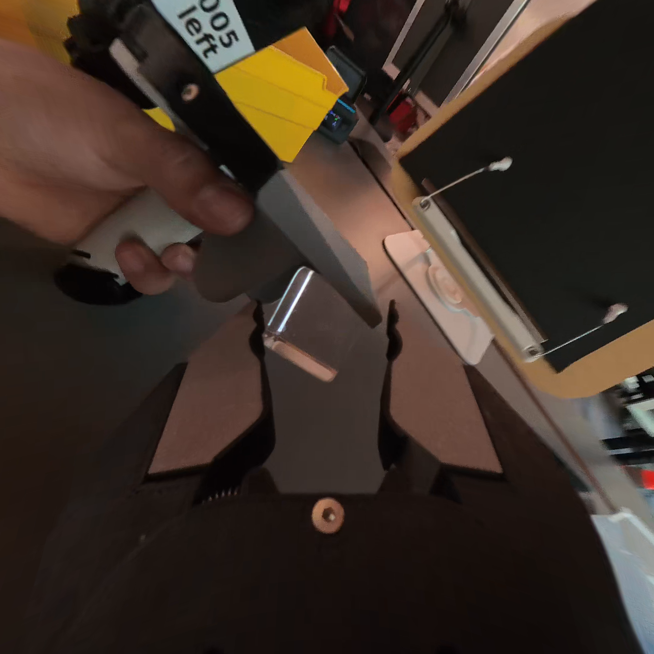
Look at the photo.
What's the distance from my viewpoint to the spot at pixel (526, 475)?
[1] 12.5 centimetres
[2] 6.0 centimetres
Answer: 2
From where this photo was taken, how far away is the spot at pixel (116, 248)?
[1] 4.7 centimetres
[2] 13.1 centimetres
[3] 7.8 centimetres
Answer: 2
Depth-wise, the spot at pixel (482, 390) or the spot at pixel (255, 648): which comes first?
[1] the spot at pixel (482, 390)
[2] the spot at pixel (255, 648)
Answer: 2
Is the spot at pixel (275, 253) at less than 4 centimetres from the camera?
[1] No
[2] Yes
Answer: 1
From the camera, how far is the spot at pixel (335, 182)?
[1] 40.6 centimetres
[2] 67.0 centimetres
[3] 24.7 centimetres
Answer: 1
